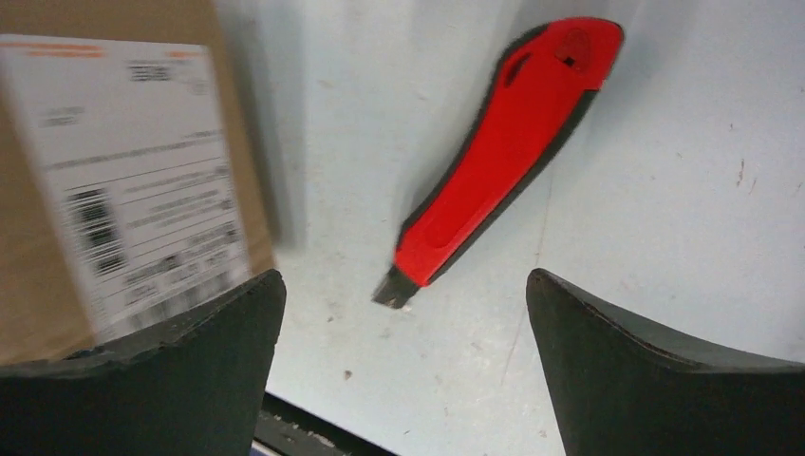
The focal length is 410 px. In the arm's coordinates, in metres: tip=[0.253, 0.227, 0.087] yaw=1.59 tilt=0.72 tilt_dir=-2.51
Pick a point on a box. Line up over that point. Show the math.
Box: at (135, 232)
Spot straight below the gripper: (454, 235)
Offset right in the picture ≈ -0.113 m
Offset up in the picture ≈ 0.010 m
Picture right, in the arm's axes = (cos(yaw), sin(yaw)) = (cos(1.59), sin(1.59)) = (-0.019, 1.000)
Picture up, in the arm's axes = (-sin(yaw), cos(yaw)) = (-1.000, -0.019)
Move = offset right × picture right + offset up × picture up = -0.113 × (-0.019, 1.000) + 0.010 × (-1.000, -0.019) = (-0.008, -0.113) m
Target = tip + move = (0.253, 0.227) + (-0.008, -0.113) = (0.245, 0.114) m
Distance to move = √((-0.008)² + (-0.113)²) = 0.113 m
Already lined up (within 0.02 m)? 0.113 ≥ 0.02, so no
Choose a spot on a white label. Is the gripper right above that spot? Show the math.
White label: at (116, 99)
Spot straight below the gripper: (454, 235)
Offset right in the picture ≈ -0.116 m
Offset up in the picture ≈ 0.063 m
Picture right, in the arm's axes = (cos(yaw), sin(yaw)) = (cos(1.59), sin(1.59)) = (-0.019, 1.000)
Picture up, in the arm's axes = (-sin(yaw), cos(yaw)) = (-1.000, -0.019)
Move = offset right × picture right + offset up × picture up = -0.116 × (-0.019, 1.000) + 0.063 × (-1.000, -0.019) = (-0.061, -0.117) m
Target = tip + move = (0.253, 0.227) + (-0.061, -0.117) = (0.192, 0.110) m
Distance to move = √((-0.061)² + (-0.117)²) = 0.132 m
Lined up (within 0.02 m)? 0.132 ≥ 0.02, so no
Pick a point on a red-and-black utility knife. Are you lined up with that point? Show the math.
Red-and-black utility knife: at (554, 64)
Spot straight below the gripper: (454, 235)
Offset right in the picture ≈ 0.038 m
Offset up in the picture ≈ 0.073 m
Picture right, in the arm's axes = (cos(yaw), sin(yaw)) = (cos(1.59), sin(1.59)) = (-0.019, 1.000)
Picture up, in the arm's axes = (-sin(yaw), cos(yaw)) = (-1.000, -0.019)
Move = offset right × picture right + offset up × picture up = 0.038 × (-0.019, 1.000) + 0.073 × (-1.000, -0.019) = (-0.074, 0.037) m
Target = tip + move = (0.253, 0.227) + (-0.074, 0.037) = (0.179, 0.264) m
Distance to move = √((-0.074)² + 0.037²) = 0.083 m
Lined up (within 0.02 m)? 0.083 ≥ 0.02, so no
